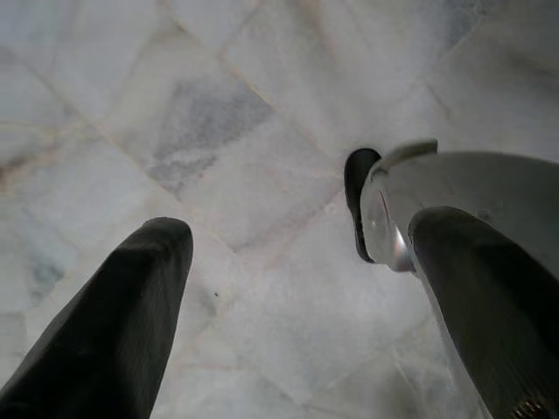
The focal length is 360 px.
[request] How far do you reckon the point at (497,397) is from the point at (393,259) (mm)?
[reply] about 187 millimetres
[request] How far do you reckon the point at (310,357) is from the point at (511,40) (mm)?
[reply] about 616 millimetres
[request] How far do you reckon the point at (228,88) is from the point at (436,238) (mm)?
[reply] about 584 millimetres
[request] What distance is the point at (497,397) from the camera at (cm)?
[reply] about 6.8 centimetres
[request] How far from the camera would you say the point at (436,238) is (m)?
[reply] about 0.090 metres
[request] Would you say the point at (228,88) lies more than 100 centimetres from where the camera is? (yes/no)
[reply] no
